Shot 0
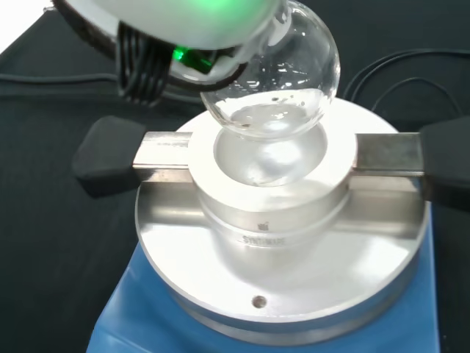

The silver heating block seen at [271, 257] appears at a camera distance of 20 centimetres.
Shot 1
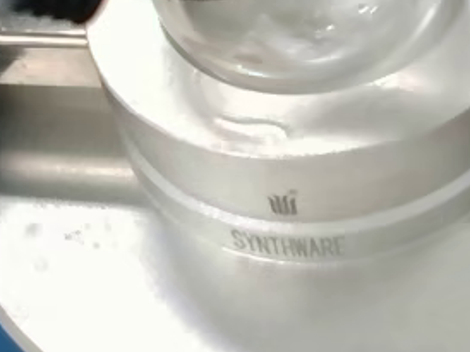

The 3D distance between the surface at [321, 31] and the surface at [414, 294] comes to 5 centimetres.
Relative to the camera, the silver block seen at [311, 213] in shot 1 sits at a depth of 17 centimetres.
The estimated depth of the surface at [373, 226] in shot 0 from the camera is 20 centimetres.
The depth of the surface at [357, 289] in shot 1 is 17 centimetres.
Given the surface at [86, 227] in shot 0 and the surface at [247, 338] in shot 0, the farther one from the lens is the surface at [86, 227] in shot 0.
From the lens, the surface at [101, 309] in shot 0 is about 29 centimetres away.
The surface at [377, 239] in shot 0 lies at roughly 20 centimetres from the camera.
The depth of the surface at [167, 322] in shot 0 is 22 centimetres.
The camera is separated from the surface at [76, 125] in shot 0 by 42 centimetres.
